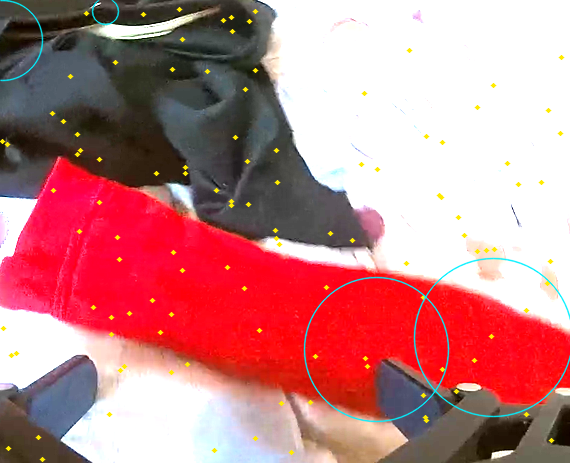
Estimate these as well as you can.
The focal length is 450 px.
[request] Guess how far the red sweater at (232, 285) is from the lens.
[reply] 8.4 inches
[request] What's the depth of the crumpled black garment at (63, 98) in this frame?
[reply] 7.4 inches
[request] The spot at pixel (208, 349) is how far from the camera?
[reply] 7.0 inches
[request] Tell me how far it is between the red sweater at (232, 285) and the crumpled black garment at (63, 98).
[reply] 4.8 inches
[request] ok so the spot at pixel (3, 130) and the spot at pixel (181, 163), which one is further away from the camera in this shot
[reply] the spot at pixel (181, 163)
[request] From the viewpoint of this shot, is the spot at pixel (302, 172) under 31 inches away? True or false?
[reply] true
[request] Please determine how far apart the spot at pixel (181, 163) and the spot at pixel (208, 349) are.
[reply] 4.7 inches
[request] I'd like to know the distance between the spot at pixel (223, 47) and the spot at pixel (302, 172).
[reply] 4.5 inches
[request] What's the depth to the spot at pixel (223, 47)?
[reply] 11.4 inches
